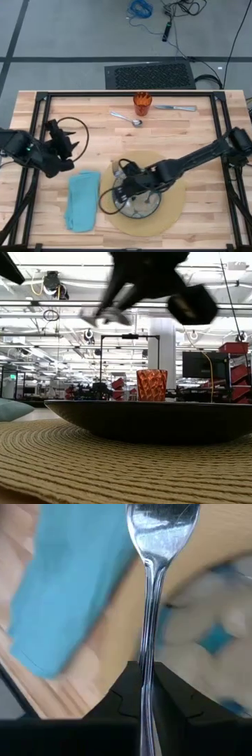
point x=9, y=584 depth (from camera): 35 cm
point x=22, y=688 z-depth: 34 cm
farther object (point x=162, y=627 | point x=116, y=650): Point x=116, y=650
farther from camera (point x=210, y=692 vs point x=59, y=515): Point x=59, y=515
Euclidean distance point x=210, y=692 to point x=59, y=515: 25 cm
lens-to-point x=61, y=545 distance: 27 cm
